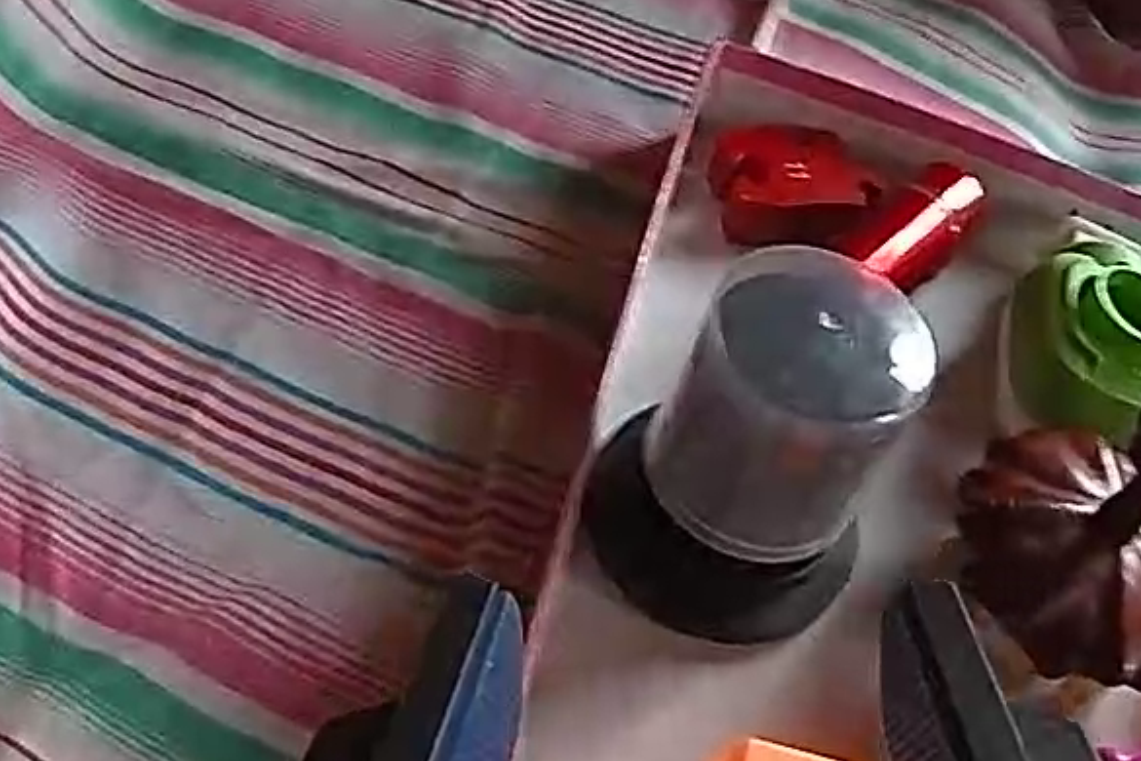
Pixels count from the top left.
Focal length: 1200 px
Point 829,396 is 6.6 cm above the bed.
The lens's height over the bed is 20.9 cm.
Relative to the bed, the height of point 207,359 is 0.0 cm.
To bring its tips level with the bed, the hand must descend 9.7 cm.
